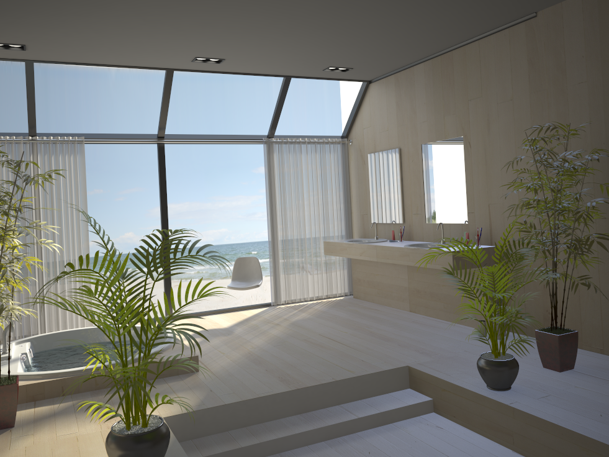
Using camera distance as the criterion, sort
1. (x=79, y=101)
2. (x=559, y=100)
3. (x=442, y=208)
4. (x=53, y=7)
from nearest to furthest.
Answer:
1. (x=53, y=7)
2. (x=559, y=100)
3. (x=442, y=208)
4. (x=79, y=101)

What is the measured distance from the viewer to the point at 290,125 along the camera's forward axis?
1719cm

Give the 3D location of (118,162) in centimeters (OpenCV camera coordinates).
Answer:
(-541, -193, 1590)

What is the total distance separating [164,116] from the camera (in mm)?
6105

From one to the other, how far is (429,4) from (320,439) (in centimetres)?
326

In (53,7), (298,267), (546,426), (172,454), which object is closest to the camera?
(172,454)

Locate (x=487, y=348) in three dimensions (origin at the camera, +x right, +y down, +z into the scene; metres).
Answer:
(1.50, 0.98, 4.58)

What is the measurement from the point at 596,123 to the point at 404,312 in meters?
2.91

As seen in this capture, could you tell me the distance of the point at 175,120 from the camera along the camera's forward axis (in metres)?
16.4

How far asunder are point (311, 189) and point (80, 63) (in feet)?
10.1

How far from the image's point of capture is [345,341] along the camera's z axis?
16.5 ft

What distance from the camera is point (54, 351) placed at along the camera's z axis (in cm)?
513

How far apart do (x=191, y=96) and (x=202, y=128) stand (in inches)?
39.7

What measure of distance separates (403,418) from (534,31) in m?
3.28

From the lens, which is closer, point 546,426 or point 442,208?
point 546,426

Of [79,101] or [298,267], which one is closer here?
[298,267]

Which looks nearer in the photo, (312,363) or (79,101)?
(312,363)

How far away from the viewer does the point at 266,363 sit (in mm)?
4456

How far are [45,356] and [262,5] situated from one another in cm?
358

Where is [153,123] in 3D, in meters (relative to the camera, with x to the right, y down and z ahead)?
(-4.53, -3.12, 16.23)

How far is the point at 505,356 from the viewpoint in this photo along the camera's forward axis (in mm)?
3606

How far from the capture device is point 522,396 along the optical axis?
3465 mm

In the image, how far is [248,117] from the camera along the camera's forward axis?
17.0m
